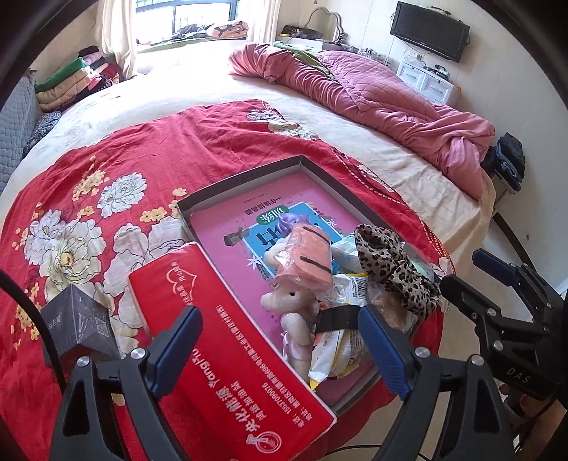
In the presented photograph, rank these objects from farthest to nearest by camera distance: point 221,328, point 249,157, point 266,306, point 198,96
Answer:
1. point 198,96
2. point 249,157
3. point 266,306
4. point 221,328

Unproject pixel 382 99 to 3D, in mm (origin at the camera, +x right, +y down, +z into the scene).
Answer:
(336, -500, 551)

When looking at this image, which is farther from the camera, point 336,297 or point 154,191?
point 154,191

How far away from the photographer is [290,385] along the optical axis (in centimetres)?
12.3

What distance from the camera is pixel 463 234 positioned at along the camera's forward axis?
14.07 inches

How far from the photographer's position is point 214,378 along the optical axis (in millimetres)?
114

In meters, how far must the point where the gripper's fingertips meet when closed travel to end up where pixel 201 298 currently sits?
0.059

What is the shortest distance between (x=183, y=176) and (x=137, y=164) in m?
0.132

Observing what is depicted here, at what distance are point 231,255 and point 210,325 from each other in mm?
132

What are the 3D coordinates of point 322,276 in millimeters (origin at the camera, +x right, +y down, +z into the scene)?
(31, 22, 162)

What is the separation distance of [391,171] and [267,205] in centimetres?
32.1

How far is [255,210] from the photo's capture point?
0.304 m

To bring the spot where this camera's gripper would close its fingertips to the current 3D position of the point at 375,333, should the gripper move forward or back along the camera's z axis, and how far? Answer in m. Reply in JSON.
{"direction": "back", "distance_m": 0.040}

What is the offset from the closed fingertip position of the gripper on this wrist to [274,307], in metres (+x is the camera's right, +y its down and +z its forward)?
(-0.007, 0.022, 0.074)

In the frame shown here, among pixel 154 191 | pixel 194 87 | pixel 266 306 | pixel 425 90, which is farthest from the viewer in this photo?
pixel 425 90

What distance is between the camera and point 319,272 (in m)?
0.165

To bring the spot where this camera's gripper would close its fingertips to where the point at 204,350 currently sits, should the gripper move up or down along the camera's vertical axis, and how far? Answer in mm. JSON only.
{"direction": "down", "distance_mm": 31}

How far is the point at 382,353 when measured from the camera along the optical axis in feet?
0.270

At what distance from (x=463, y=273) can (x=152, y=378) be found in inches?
18.89

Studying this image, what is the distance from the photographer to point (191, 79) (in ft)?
2.463

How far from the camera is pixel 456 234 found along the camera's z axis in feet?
1.145

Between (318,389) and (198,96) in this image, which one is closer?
(318,389)

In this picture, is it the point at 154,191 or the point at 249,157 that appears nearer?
the point at 154,191

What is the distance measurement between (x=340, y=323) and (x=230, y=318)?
0.265ft

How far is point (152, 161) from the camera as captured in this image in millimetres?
358

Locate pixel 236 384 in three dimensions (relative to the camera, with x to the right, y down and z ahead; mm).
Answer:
(-28, 85, 115)

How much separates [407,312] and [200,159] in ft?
1.325
